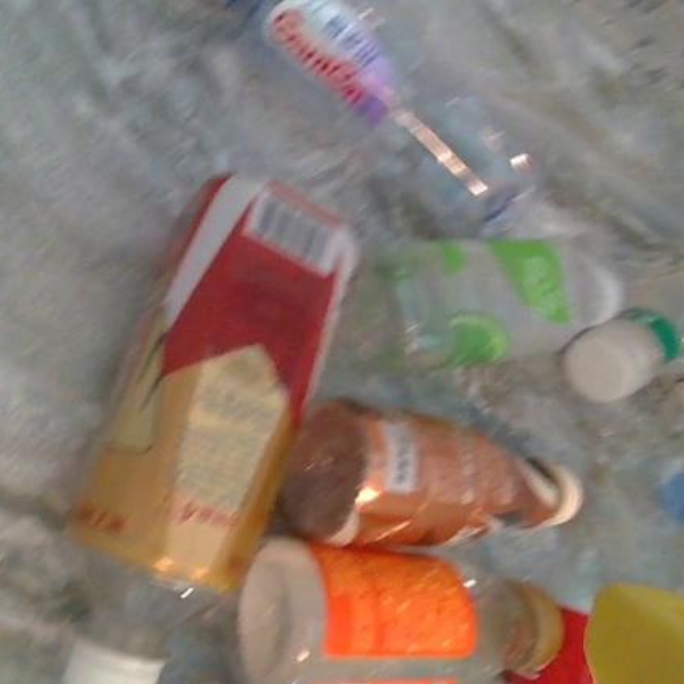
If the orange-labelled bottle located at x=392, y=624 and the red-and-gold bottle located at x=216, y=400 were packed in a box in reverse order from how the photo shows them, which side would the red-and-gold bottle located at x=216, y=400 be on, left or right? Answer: right
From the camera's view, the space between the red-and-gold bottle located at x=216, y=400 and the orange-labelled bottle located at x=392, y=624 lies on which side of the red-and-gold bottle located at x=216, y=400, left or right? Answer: right
